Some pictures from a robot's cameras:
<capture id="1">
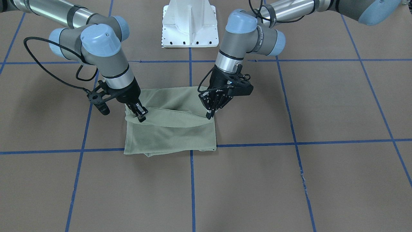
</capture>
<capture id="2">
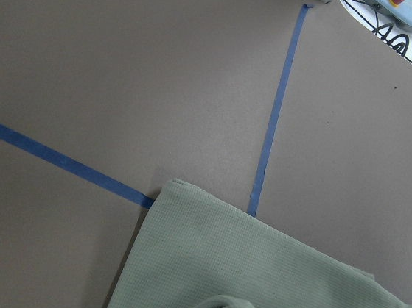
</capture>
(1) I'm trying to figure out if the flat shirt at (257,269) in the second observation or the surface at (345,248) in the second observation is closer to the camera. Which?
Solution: The flat shirt at (257,269) in the second observation.
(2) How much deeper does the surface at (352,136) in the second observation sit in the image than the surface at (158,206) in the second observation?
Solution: 14.8 centimetres.
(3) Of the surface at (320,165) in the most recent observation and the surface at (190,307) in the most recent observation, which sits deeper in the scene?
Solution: The surface at (320,165) in the most recent observation.
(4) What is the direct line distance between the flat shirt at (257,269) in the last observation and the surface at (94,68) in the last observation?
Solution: 22.6 centimetres.
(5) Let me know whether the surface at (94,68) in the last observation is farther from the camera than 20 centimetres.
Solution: Yep.
